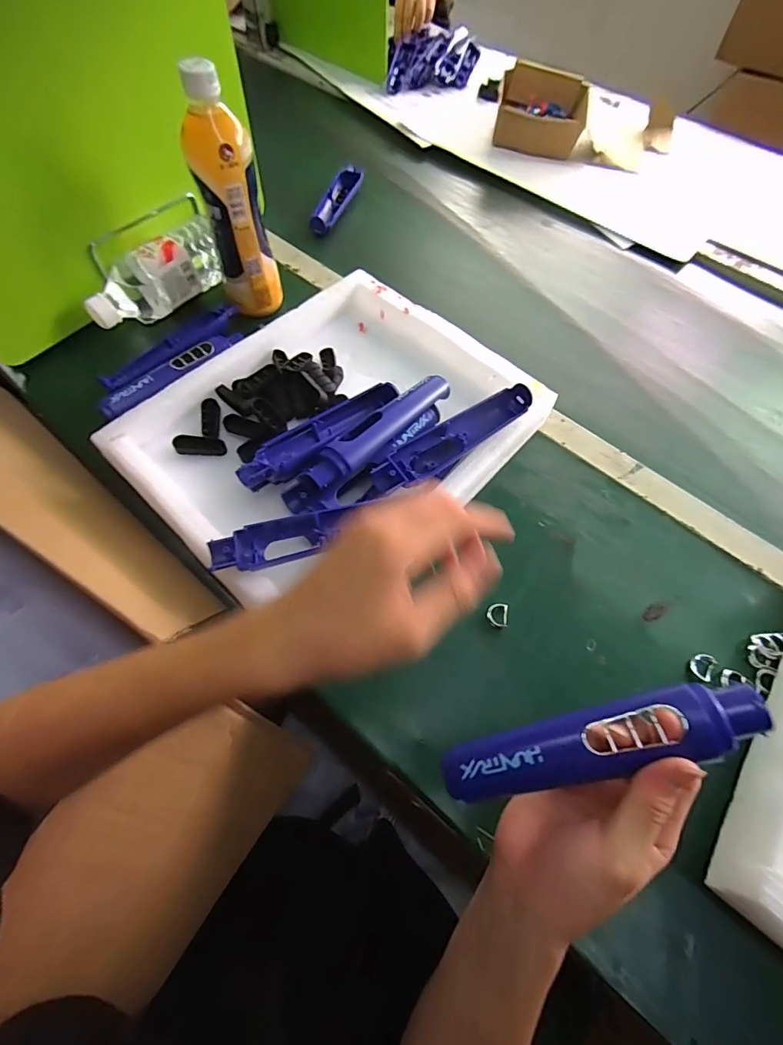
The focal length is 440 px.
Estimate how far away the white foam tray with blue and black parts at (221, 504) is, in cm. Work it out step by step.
Edges: (187, 549), (499, 354)
Real size ≈ 36.1 cm
Size in the image = √((499 - 187)² + (549 - 354)²) = 368 px
Depth = focal length · real size / size in the image = 440 · 36.1 / 368 = 43.2 cm
